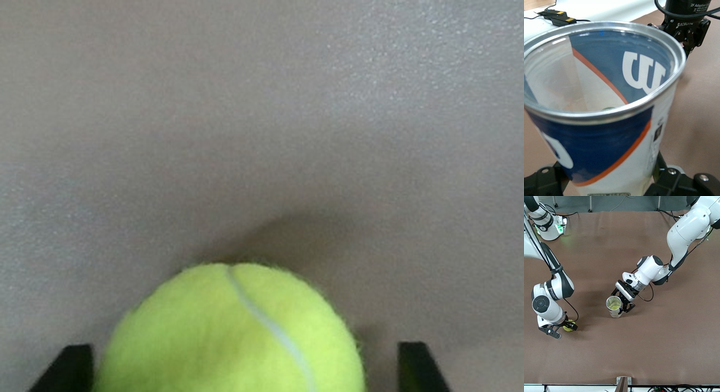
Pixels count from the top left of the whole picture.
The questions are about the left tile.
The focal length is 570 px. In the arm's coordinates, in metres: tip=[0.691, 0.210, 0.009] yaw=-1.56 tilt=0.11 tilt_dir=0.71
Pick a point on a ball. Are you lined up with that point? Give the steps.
Ball: at (229, 382)
Spot straight below the gripper: (246, 357)
Error right in the image ≈ 0.002 m
Error up in the image ≈ 0.012 m (as if seen from straight overhead; perspective puts the point's pixel below the landing spot)
Image right, in the arm's axes = (cos(yaw), sin(yaw)) = (cos(-1.56), sin(-1.56)) = (0.011, -1.000)
Image up, in the arm's axes = (-sin(yaw), cos(yaw)) = (1.000, 0.011)
Move = error right × image right + error up × image up = 0.002 × (0.011, -1.000) + 0.012 × (1.000, 0.011) = (0.012, -0.002) m
Goal = tip + move = (0.691, 0.210) + (0.012, -0.002) = (0.703, 0.208) m
Distance to move = √(0.012² + (-0.002)²) = 0.012 m
Lined up (within 0.02 m)? 0.012 < 0.02, so yes
